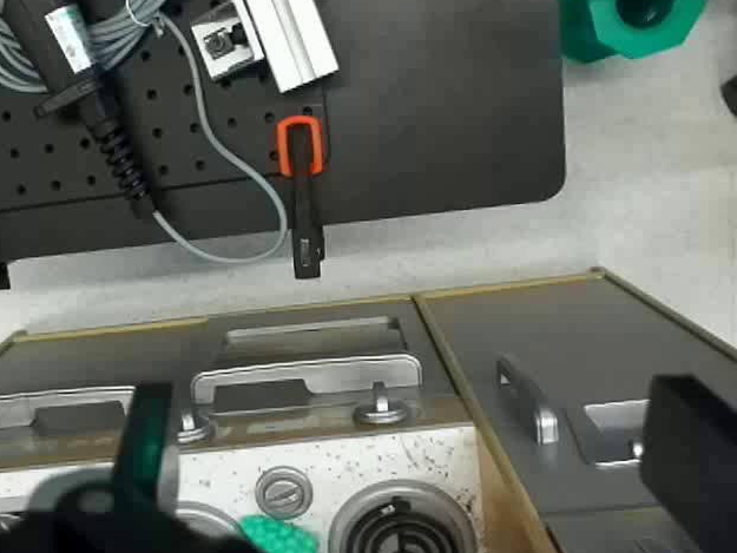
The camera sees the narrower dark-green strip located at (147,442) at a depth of thirteen centimetres.
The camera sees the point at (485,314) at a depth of one hundred seventeen centimetres.
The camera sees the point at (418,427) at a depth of eighty centimetres.
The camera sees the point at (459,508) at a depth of eighty centimetres.
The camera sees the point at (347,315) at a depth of one hundred twenty-two centimetres.
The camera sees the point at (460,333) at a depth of one hundred nine centimetres.
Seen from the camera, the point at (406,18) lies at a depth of seventy-four centimetres.
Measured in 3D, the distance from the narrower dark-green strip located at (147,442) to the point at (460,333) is ninety-seven centimetres.
